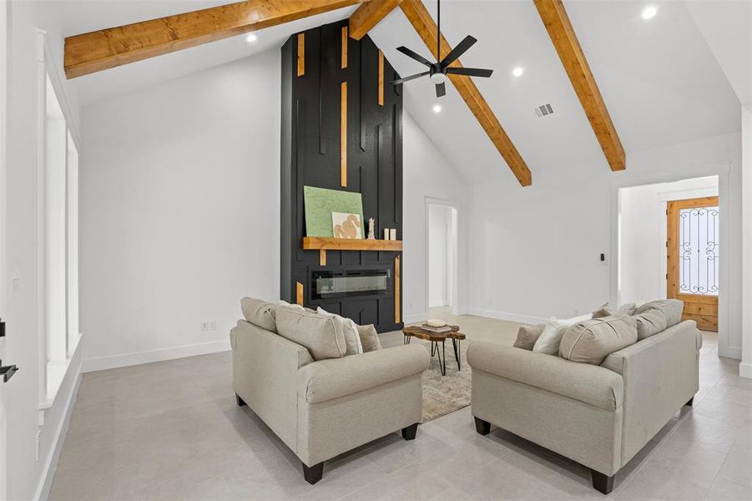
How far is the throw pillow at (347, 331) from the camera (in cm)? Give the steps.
Edges: (318, 306), (352, 355)
Physical span ≈ 37.9 cm
Apparent span = sqrt((352 - 318)^2 + (355 - 306)^2) = 60 px
Focal length ≈ 380 px
Distance = focal length * physical span / apparent span = 380 * 37.9 / 60 = 240.0 cm
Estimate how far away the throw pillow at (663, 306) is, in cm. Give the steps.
Edges: (634, 310), (682, 318)
Physical span ≈ 37.3 cm
Apparent span = sqrt((682 - 634)^2 + (318 - 310)^2) = 49 px
Distance = focal length * physical span / apparent span = 380 * 37.3 / 49 = 289.3 cm
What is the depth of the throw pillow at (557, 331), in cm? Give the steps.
Edges: (532, 350), (592, 313)
Physical span ≈ 44.0 cm
Apparent span = sqrt((592 - 532)^2 + (350 - 313)^2) = 70 px
Distance = focal length * physical span / apparent span = 380 * 44.0 / 70 = 238.9 cm
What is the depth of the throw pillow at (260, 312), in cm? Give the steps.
Edges: (241, 298), (276, 331)
Physical span ≈ 36.7 cm
Apparent span = sqrt((276 - 241)^2 + (331 - 298)^2) = 48 px
Distance = focal length * physical span / apparent span = 380 * 36.7 / 48 = 290.5 cm
